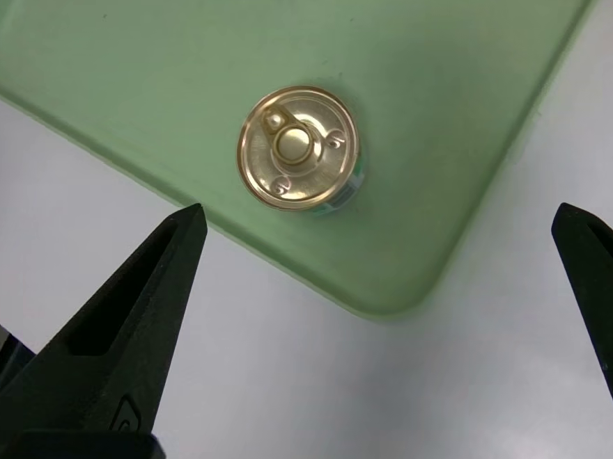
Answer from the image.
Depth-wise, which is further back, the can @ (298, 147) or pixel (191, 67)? pixel (191, 67)
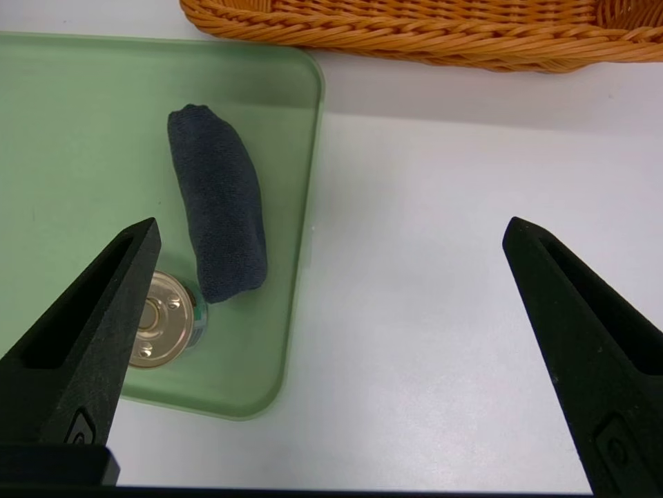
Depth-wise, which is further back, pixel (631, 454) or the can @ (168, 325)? the can @ (168, 325)
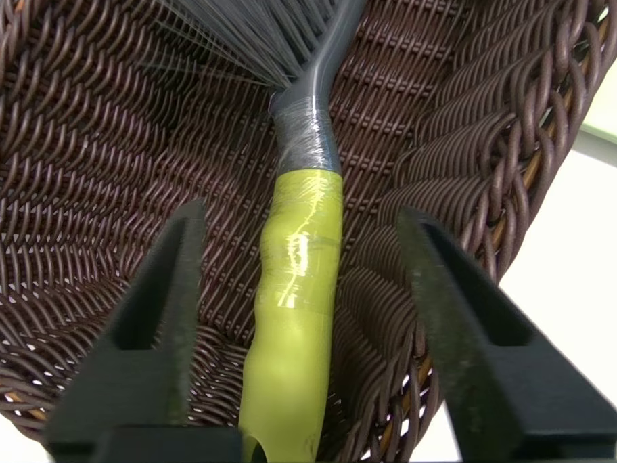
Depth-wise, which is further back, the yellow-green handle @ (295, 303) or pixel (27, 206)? pixel (27, 206)
